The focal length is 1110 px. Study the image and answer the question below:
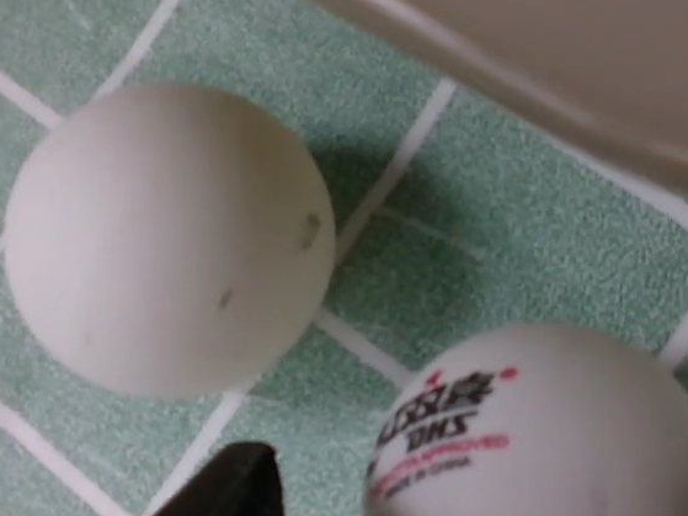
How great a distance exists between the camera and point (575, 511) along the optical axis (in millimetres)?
102

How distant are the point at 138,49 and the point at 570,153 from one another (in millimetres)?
71

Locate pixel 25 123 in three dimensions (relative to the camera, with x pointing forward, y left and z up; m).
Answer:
(0.183, 0.049, 0.021)

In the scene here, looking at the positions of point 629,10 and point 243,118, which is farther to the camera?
point 243,118

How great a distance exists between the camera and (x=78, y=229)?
13.3 cm

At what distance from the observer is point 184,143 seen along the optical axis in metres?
0.132

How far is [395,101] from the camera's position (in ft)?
0.525

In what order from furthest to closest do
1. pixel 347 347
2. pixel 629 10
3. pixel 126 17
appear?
pixel 126 17 → pixel 347 347 → pixel 629 10

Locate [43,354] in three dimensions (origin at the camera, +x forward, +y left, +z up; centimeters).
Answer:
(17.3, 4.4, -1.4)

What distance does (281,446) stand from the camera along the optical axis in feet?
0.509

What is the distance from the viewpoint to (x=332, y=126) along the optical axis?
0.163m

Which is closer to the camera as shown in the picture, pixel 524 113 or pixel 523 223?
pixel 524 113

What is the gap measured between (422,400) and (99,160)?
4.8cm

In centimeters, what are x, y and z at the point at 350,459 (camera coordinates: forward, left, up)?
(15.1, -0.1, -2.7)

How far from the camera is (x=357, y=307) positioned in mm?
155

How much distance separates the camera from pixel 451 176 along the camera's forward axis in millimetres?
154

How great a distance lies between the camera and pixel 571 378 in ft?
0.359

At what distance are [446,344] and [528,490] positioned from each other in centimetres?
4.8

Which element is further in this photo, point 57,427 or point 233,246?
point 57,427

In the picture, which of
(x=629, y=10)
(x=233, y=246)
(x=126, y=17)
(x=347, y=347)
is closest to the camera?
(x=629, y=10)

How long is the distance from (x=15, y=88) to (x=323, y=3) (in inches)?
5.15

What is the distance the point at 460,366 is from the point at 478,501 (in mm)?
16

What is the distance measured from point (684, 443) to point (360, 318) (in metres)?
0.057
